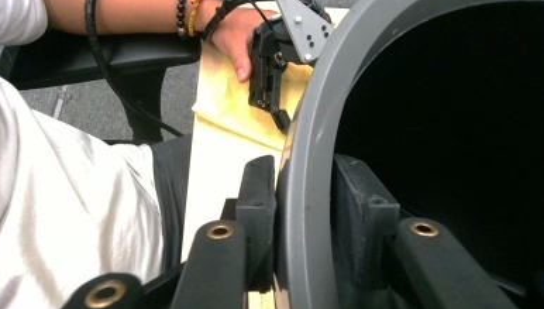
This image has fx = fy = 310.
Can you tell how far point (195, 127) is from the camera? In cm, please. 38.7 centimetres
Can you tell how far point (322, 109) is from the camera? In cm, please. 8.2 centimetres
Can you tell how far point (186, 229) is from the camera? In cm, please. 33.5 centimetres
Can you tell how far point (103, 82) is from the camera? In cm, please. 113.2 centimetres
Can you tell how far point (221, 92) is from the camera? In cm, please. 40.7 centimetres
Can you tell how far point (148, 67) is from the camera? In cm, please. 42.1 centimetres
